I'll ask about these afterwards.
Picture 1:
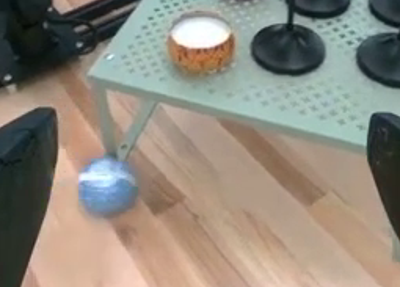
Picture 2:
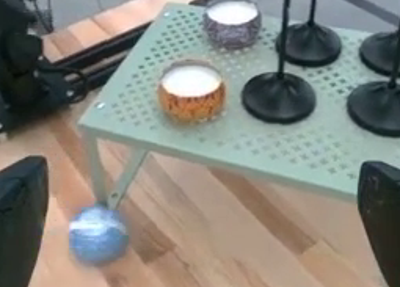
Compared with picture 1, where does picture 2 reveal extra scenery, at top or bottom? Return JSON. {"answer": "top"}
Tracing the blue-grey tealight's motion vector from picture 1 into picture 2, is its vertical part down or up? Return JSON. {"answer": "down"}
